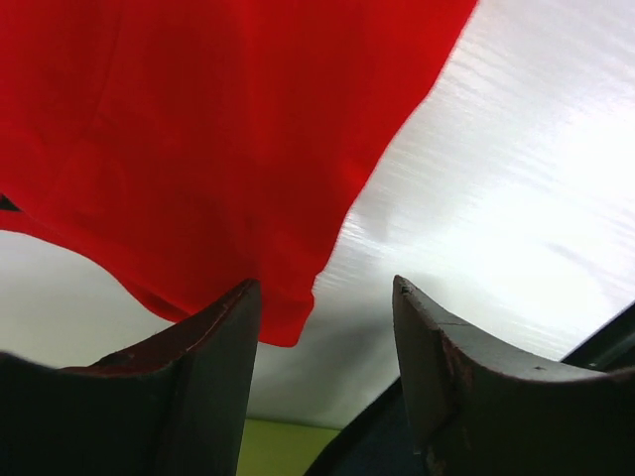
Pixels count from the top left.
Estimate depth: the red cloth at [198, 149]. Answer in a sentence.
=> The camera sees the red cloth at [198, 149] at a depth of 12.9 centimetres.
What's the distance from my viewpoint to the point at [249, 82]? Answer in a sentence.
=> As far as I can tell, the point at [249, 82] is 11.8 centimetres from the camera.
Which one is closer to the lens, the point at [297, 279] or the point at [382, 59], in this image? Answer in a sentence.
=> Between the point at [297, 279] and the point at [382, 59], the one closer to the camera is the point at [382, 59].
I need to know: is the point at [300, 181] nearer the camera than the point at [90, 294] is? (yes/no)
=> yes
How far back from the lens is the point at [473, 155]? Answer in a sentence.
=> The point at [473, 155] appears at a camera distance of 14.1 centimetres.
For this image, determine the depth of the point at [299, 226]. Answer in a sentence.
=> The point at [299, 226] has a depth from the camera of 14.8 centimetres.
